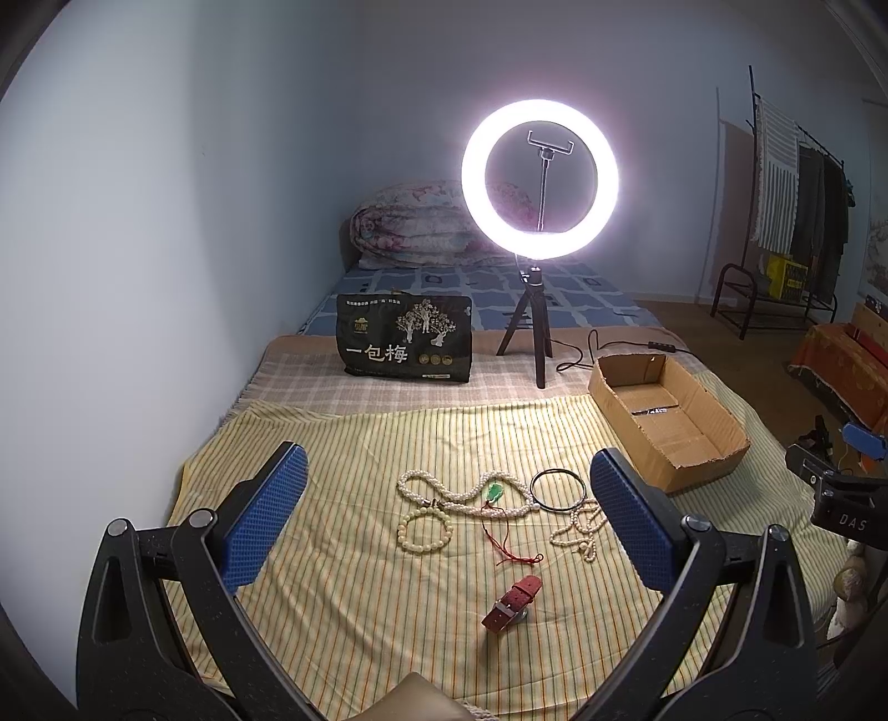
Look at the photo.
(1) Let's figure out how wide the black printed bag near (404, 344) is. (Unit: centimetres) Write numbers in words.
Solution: Fifteen centimetres.
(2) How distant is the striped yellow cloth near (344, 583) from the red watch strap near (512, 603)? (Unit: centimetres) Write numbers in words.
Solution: Seventeen centimetres.
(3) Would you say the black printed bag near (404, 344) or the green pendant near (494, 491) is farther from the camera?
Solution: The black printed bag.
